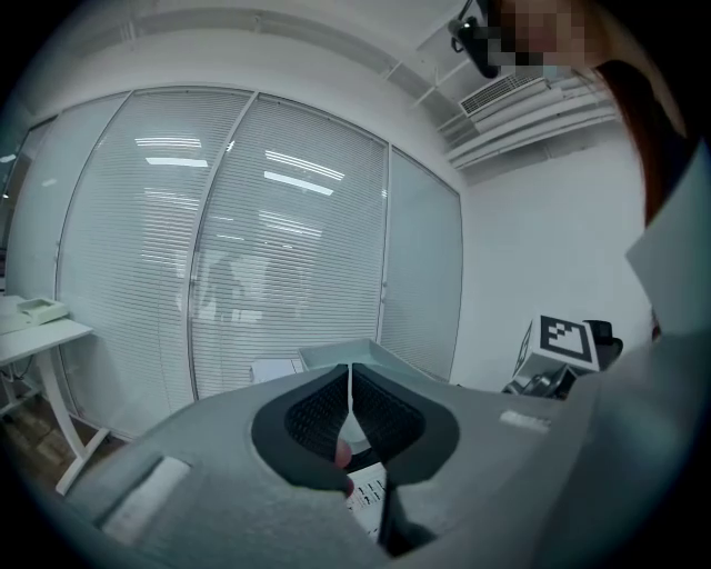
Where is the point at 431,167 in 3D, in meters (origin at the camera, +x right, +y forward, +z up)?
(0.751, 1.382, 1.141)

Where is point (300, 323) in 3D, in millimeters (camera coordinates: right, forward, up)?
(-289, 845, -218)

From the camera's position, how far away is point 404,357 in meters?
1.18

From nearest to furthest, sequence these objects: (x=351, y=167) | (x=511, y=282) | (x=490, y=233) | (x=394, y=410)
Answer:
(x=394, y=410) → (x=351, y=167) → (x=511, y=282) → (x=490, y=233)

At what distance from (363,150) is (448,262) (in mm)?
1191

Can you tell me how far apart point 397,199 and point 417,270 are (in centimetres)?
56.1

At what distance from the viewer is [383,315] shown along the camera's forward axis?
1087mm

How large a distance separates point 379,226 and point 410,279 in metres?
0.45

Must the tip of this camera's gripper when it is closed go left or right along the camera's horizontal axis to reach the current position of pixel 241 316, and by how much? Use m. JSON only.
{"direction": "left", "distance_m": 0.558}

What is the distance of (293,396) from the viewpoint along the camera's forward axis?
0.06m

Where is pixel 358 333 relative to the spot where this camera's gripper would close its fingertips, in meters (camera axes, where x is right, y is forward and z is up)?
(0.009, 0.892, -0.263)

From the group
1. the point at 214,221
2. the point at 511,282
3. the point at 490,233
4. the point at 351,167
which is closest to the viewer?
the point at 214,221

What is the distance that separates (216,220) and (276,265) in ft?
1.25

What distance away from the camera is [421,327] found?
1266 mm

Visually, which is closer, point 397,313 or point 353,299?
point 353,299

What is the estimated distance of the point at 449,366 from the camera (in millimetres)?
1499

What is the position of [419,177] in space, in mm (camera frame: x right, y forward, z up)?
(569, 1300, 941)

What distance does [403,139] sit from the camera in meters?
1.23

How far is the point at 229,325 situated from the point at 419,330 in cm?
126.0

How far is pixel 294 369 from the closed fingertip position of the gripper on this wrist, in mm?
732

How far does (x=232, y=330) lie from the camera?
0.69 m

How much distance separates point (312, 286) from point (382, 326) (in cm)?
53.2

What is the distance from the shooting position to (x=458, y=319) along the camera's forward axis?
60.64 inches

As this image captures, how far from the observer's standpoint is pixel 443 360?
56.72 inches

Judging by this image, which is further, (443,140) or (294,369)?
(443,140)

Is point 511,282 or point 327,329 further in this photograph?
point 511,282

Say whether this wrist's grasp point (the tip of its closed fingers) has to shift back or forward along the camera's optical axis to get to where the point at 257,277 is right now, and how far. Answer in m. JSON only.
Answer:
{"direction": "forward", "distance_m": 0.640}
